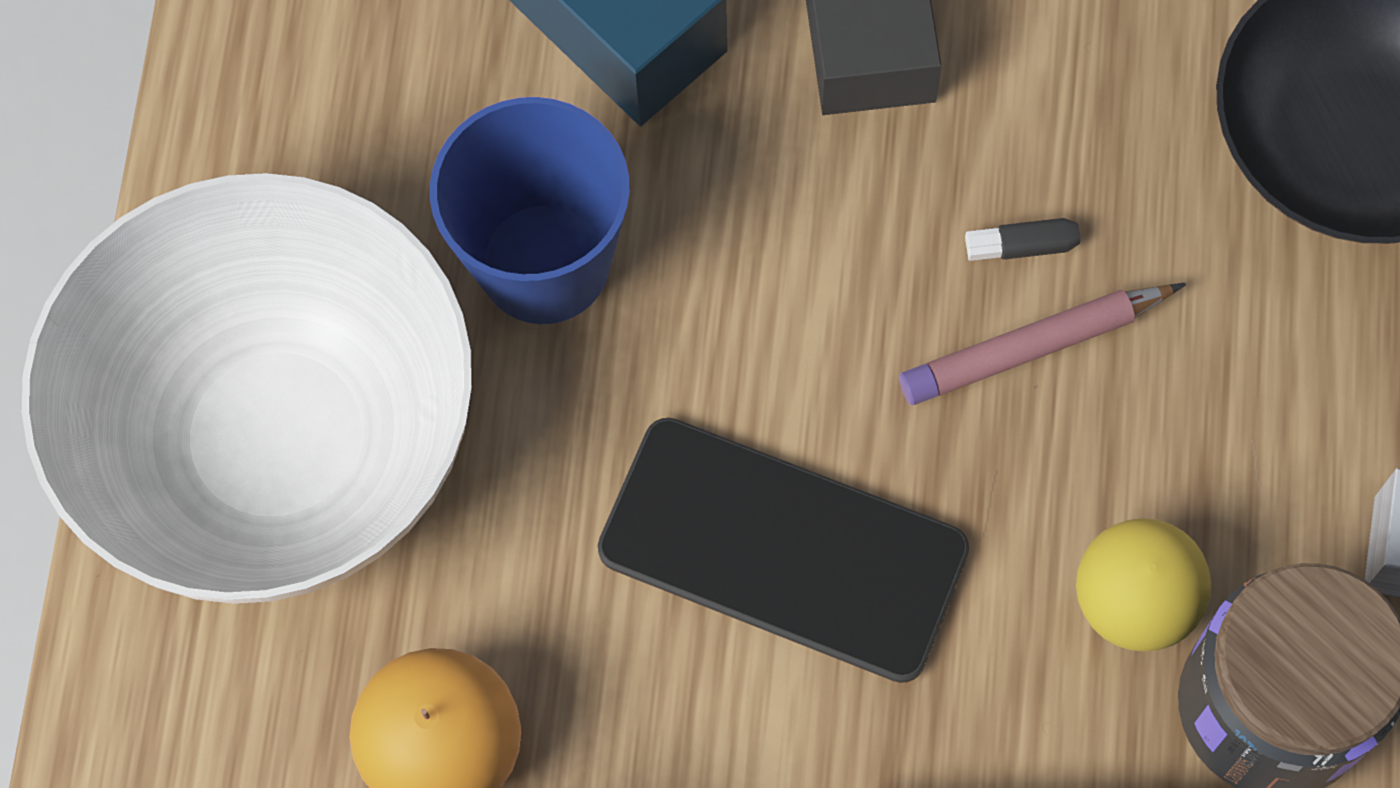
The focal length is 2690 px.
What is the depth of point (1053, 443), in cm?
119.7
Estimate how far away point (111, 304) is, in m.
1.18
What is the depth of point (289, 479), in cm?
119.4
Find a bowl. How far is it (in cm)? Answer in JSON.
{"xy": [247, 388], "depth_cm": 120.8}
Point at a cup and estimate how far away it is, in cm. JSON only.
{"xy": [532, 205], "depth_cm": 123.3}
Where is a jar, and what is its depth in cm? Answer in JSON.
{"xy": [1293, 679], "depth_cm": 106.3}
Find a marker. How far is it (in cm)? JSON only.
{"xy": [1030, 342], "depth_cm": 119.6}
